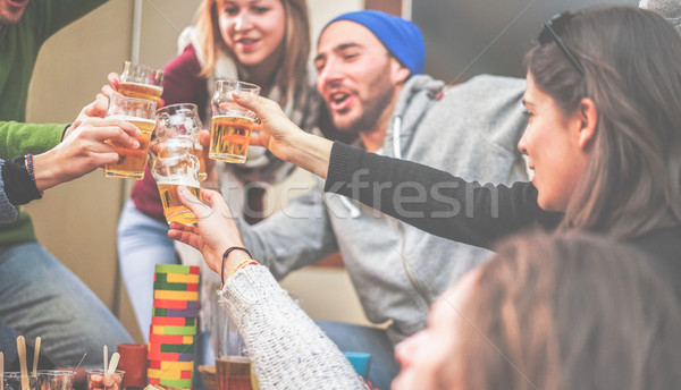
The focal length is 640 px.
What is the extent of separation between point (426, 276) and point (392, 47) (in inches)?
25.1

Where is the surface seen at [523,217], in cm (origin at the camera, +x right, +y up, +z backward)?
(33, -4, -114)

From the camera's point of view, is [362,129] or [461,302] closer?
[461,302]

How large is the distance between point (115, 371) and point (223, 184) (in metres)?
0.91

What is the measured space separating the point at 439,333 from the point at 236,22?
1432 mm

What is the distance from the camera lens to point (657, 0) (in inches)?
40.6

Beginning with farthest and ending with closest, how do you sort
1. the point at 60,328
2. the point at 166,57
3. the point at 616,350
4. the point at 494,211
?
the point at 166,57
the point at 60,328
the point at 494,211
the point at 616,350

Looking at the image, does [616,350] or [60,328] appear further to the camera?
[60,328]

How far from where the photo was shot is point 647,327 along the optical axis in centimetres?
52

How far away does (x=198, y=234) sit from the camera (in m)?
1.02

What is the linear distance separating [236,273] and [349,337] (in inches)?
36.5

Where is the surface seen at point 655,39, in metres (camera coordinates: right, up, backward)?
(0.47, 0.23, -0.95)

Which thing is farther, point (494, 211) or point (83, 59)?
point (83, 59)

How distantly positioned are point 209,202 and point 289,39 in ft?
2.99

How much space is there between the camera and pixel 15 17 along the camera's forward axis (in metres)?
1.37

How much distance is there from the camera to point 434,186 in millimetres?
1155

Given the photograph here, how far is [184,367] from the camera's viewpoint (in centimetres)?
104

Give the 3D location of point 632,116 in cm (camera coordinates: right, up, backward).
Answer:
(42, 11, -93)

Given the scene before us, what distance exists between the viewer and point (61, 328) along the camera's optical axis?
1540 mm

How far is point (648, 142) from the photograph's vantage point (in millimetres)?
927

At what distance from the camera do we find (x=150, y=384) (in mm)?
967

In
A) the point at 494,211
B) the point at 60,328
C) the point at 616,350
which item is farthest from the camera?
the point at 60,328

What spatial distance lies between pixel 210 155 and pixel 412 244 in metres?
0.67
